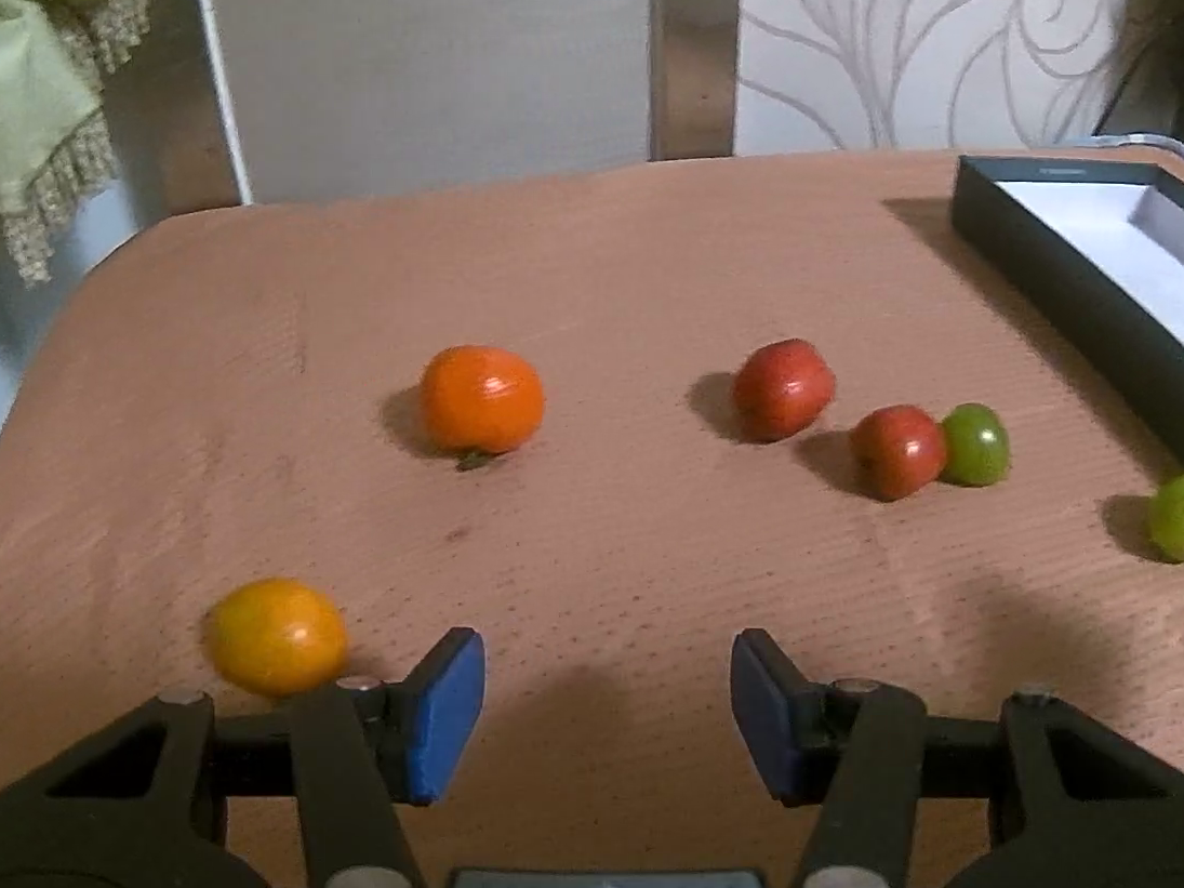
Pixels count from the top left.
Suppose the yellow-orange fruit near (277, 636) is pushed on its right side, camera view. Does it slide toward the orange fruit near (484, 400)?
A: yes
B: no
=> B
Starting at the middle of the photo, does the path to the red fruit near (782, 389) head towards or away from the right border?
A: towards
B: away from
=> A
For an arm entering from the left edge of the camera's view, which of the red fruit near (782, 389) or the orange fruit near (484, 400) is first in line?
A: the orange fruit
B: the red fruit
=> A
From the camera's spot, on which side of the yellow-orange fruit near (277, 636) should I tell someone to look for the green fruit near (976, 444), right or left?
A: right
B: left
=> A
Rotating the picture 90 degrees counterclockwise, which would sit farther left, the yellow-orange fruit near (277, 636) or the red fruit near (782, 389)?
A: the red fruit
B: the yellow-orange fruit
=> A
